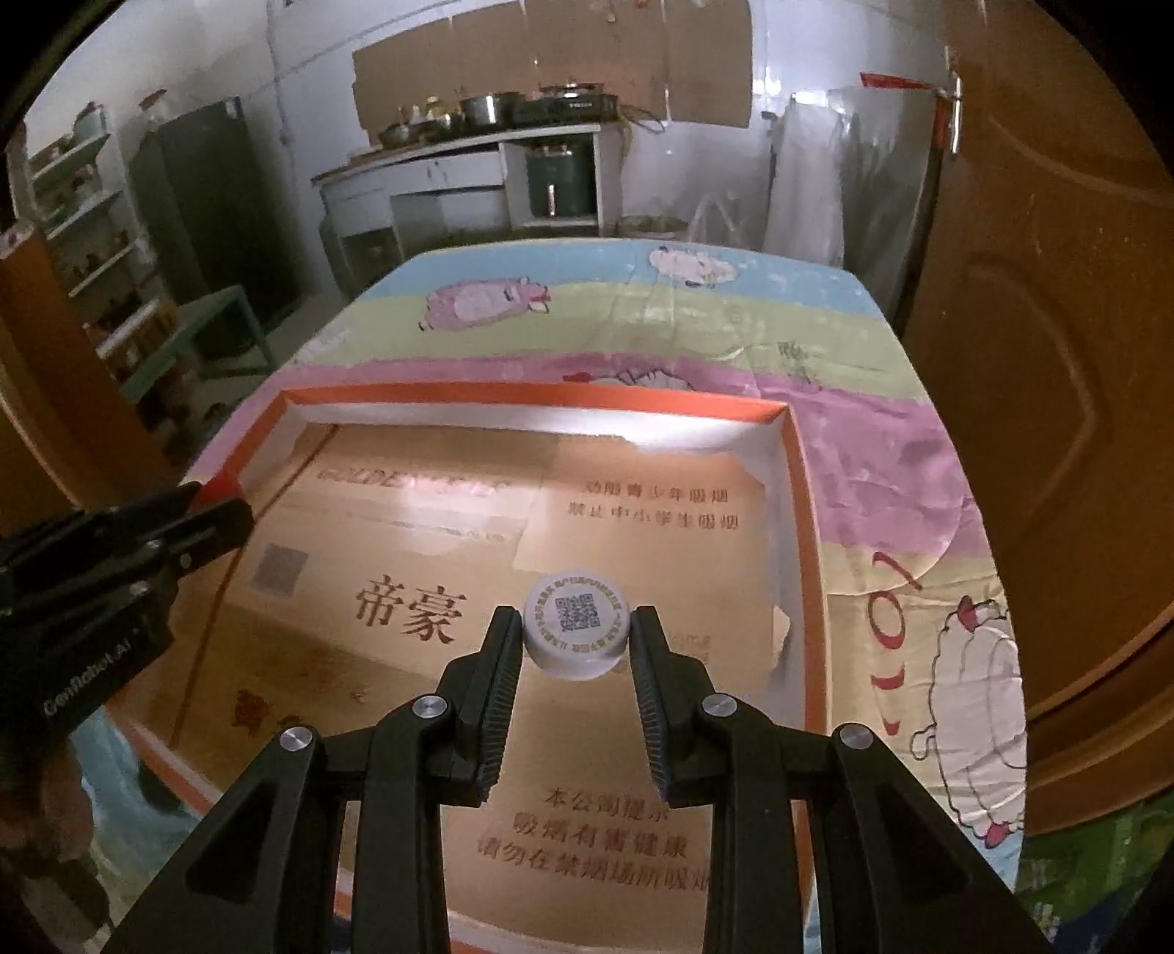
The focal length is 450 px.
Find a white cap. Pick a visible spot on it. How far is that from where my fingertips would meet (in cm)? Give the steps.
Where the fingertips would meet: pixel (582, 627), depth: about 12.9 cm
White cap: pixel (577, 614), depth: about 12.0 cm
Forward = object depth - fingertip depth = 12.0 - 12.9 = -0.9 cm
Right of the fingertips: about -0.2 cm
Down from the fingertips: about -0.6 cm
Distance = sqrt(forward^2 + right^2 + down^2) = sqrt((-0.9)^2 + (-0.2)^2 + (-0.6)^2) = 1.1 cm
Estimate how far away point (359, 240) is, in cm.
156.0
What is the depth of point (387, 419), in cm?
24.6
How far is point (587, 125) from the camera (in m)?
1.040
